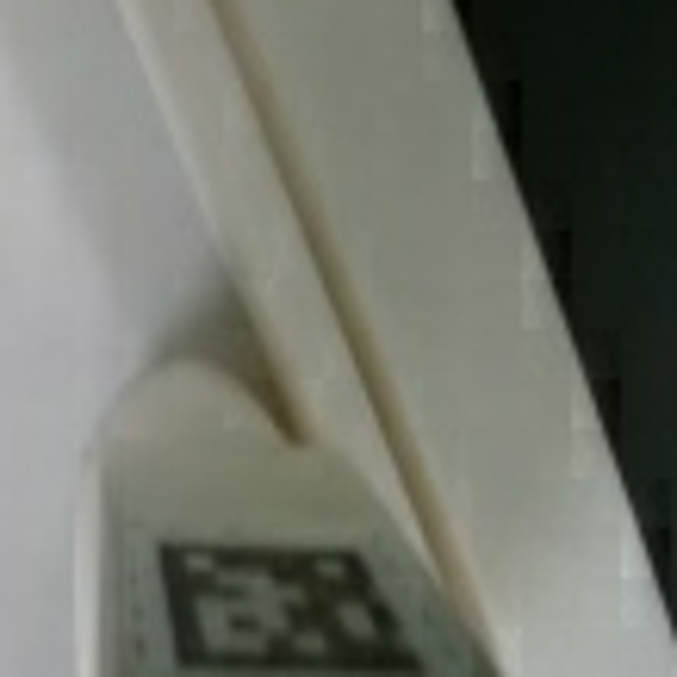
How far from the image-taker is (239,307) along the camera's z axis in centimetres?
13.5

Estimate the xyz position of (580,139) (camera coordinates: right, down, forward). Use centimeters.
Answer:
(3.6, -1.6, 15.2)

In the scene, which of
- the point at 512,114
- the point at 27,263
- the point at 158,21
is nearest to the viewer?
the point at 158,21

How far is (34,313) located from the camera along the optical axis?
12.8cm

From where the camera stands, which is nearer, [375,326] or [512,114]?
[375,326]

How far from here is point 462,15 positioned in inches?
5.71

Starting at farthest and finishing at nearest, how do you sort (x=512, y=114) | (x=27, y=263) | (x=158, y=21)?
(x=512, y=114) → (x=27, y=263) → (x=158, y=21)

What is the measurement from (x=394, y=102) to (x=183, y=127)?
31 millimetres

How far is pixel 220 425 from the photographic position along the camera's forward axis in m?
0.130

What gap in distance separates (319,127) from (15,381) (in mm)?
47

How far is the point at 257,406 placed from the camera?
0.133 m

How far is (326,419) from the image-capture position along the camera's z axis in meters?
0.115

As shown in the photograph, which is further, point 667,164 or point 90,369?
point 667,164

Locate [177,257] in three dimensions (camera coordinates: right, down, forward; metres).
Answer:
(-0.022, -0.006, 0.133)

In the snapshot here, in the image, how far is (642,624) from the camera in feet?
0.424

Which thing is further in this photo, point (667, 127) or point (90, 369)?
point (667, 127)

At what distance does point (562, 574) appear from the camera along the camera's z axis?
125mm

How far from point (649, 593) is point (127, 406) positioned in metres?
0.069

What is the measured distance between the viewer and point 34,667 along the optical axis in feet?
0.431

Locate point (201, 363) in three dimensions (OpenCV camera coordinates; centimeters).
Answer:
(-1.9, 0.2, 13.4)

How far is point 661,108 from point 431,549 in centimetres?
6.1
